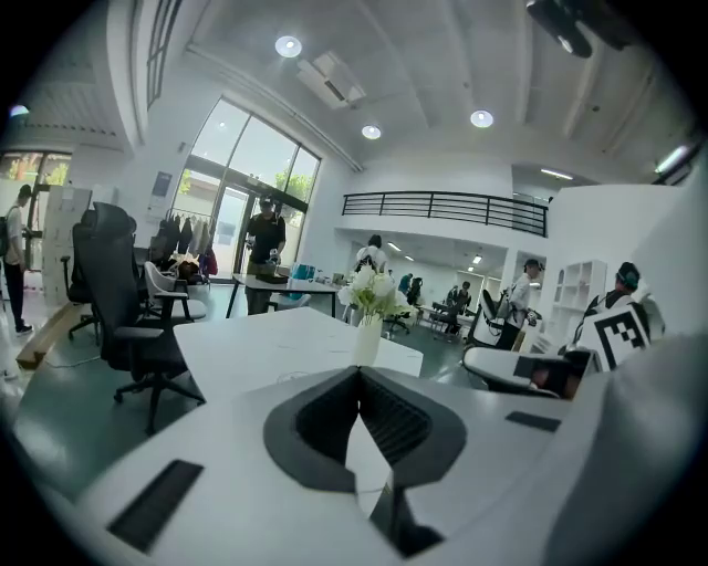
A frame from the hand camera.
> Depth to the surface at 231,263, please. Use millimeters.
It's about 3611 millimeters away.
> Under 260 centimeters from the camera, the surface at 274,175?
nope
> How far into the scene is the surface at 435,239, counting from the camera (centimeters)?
420.8 centimeters from the camera.
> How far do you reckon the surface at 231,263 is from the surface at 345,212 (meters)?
Approximately 4.001 meters.
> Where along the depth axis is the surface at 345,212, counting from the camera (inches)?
223.6 inches.
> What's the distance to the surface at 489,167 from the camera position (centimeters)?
Estimated at 322.4 centimeters.
